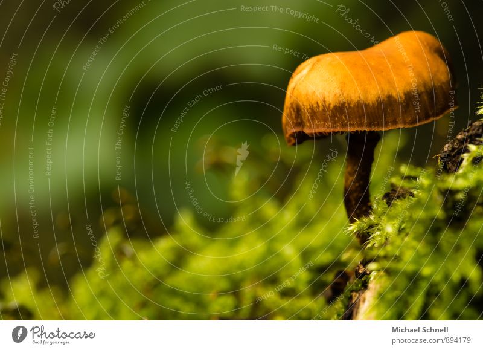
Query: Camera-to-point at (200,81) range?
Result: approximately 149 mm
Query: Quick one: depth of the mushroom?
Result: approximately 89 mm
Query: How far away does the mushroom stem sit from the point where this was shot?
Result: approximately 101 mm
